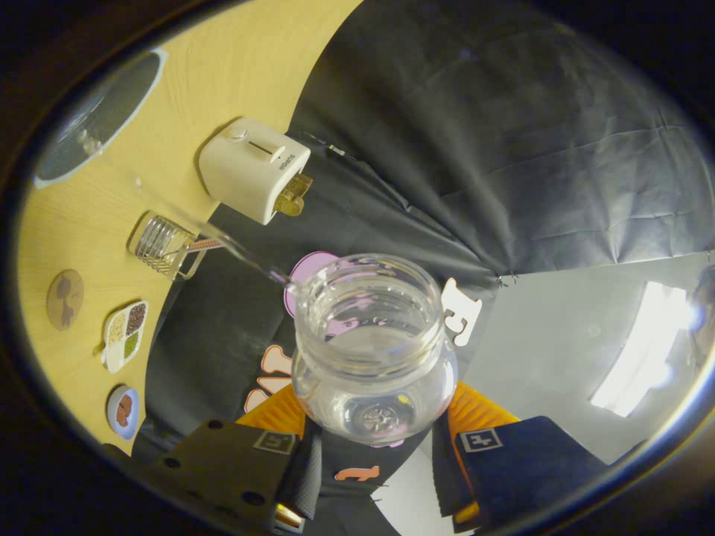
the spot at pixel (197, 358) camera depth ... 586 millimetres.
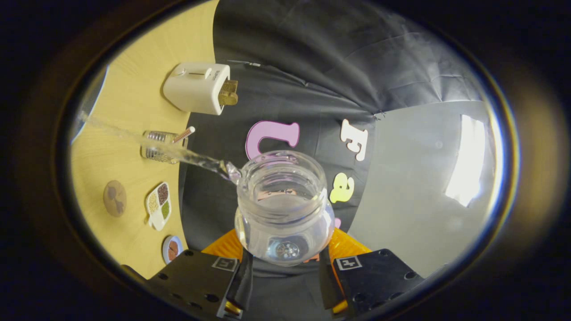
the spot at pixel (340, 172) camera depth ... 996 millimetres.
